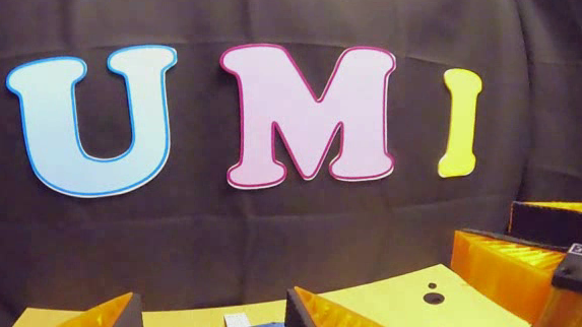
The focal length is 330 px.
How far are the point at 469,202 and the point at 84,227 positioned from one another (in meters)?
1.014

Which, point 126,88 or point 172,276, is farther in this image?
point 172,276

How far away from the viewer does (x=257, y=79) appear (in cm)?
60.1

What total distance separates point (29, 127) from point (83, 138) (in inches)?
4.88

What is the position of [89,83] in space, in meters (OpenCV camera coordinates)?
(-0.369, -0.180, 0.512)

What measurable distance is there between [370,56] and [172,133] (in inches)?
17.78

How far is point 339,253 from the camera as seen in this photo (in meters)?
0.761

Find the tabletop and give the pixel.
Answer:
(474,325)

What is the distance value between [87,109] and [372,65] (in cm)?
58.9

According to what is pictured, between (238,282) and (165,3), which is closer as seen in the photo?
(165,3)

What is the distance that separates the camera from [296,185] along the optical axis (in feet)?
2.226

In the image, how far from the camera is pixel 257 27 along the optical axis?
1.913 feet

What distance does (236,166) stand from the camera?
2.063 ft

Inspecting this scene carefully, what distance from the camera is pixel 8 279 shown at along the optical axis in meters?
0.527

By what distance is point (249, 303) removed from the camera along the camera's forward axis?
0.729 meters

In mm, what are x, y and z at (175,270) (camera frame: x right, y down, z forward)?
(-249, 273, 652)

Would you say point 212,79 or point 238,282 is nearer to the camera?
point 212,79

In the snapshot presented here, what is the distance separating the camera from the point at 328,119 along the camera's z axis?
2.156ft
